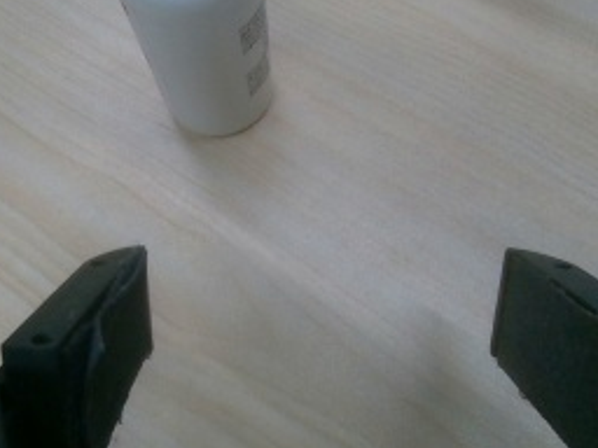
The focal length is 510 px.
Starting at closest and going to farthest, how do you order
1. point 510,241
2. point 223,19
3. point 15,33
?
point 223,19 < point 510,241 < point 15,33

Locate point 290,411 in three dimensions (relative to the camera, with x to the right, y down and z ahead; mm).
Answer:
(-2, 44, 118)

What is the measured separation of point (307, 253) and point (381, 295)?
2.2 cm

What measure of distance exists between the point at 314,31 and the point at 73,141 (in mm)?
78

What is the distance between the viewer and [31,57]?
15.3 centimetres

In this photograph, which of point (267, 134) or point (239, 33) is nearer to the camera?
point (239, 33)

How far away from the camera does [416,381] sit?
0.397 feet

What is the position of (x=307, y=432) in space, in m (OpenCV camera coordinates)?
(0.002, 0.049, 0.117)

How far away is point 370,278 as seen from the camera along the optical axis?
0.13 m

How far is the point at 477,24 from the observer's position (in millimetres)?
155

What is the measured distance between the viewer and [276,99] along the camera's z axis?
0.15 meters

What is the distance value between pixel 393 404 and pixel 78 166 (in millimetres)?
105

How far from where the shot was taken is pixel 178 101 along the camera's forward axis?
0.423 feet

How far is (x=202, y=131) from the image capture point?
0.458 feet

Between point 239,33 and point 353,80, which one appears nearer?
point 239,33

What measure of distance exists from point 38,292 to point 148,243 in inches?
1.21

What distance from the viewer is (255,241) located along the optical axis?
0.13 meters

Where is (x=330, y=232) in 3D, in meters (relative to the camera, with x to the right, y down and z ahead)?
(0.008, 0.002, 0.133)

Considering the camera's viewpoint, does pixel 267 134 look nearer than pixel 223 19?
No

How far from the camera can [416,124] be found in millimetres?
144

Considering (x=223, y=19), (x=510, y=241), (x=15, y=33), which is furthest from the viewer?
(x=15, y=33)

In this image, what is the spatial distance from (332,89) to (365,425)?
0.09 m

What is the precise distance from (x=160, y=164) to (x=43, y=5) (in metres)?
0.07
